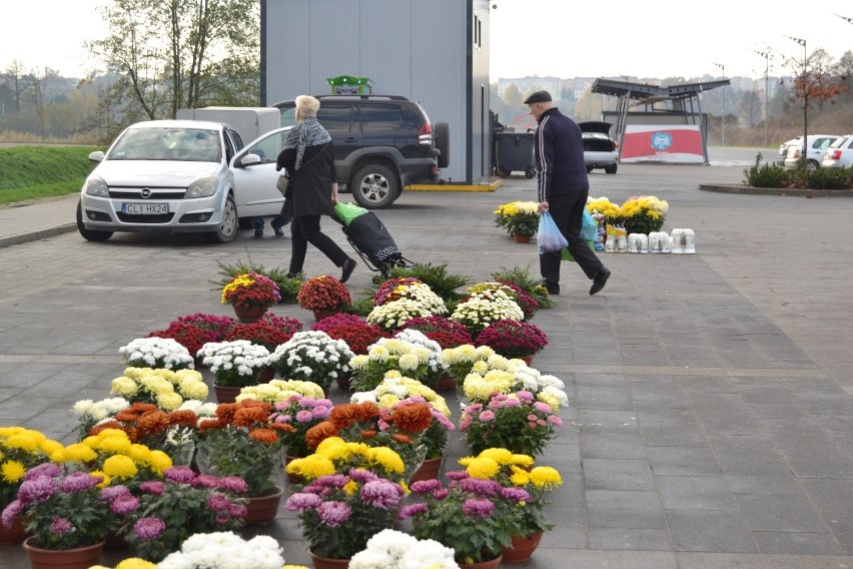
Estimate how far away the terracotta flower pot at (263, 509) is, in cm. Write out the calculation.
Endpoints: (245, 524), (281, 490)
Real size ≈ 19.9 cm
Apparent size = √((281 − 245)² + (524 − 490)²) = 50 px
Focal length ≈ 1240 px
Depth = focal length × real size ÷ apparent size = 1240 × 19.9 ÷ 50 = 493.5 cm
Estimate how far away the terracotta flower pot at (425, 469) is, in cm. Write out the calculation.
Endpoints: (409, 483), (442, 456)
Real size ≈ 18.9 cm
Apparent size = √((442 − 409)² + (483 − 456)²) = 43 px
Depth = focal length × real size ÷ apparent size = 1240 × 18.9 ÷ 43 = 545.0 cm
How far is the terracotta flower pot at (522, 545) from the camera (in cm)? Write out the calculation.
Endpoints: (502, 562), (542, 532)
Real size ≈ 18.2 cm
Apparent size = √((542 − 502)² + (562 − 532)²) = 50 px
Depth = focal length × real size ÷ apparent size = 1240 × 18.2 ÷ 50 = 451.4 cm
